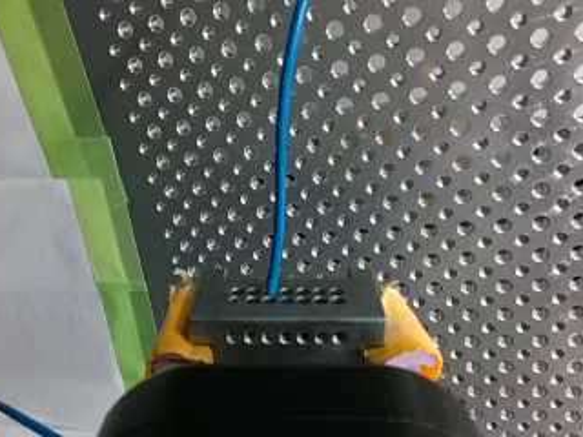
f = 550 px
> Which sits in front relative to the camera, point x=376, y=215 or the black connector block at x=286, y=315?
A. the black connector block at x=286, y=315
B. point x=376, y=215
A
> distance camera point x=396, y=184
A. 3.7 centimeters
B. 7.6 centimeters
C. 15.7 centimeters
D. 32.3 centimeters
D
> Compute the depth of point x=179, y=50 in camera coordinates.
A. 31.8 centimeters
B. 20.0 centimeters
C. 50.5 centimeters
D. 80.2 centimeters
A
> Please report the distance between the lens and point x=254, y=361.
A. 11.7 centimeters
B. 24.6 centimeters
A
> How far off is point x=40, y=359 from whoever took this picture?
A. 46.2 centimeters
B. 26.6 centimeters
A
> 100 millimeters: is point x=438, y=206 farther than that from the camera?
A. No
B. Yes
B
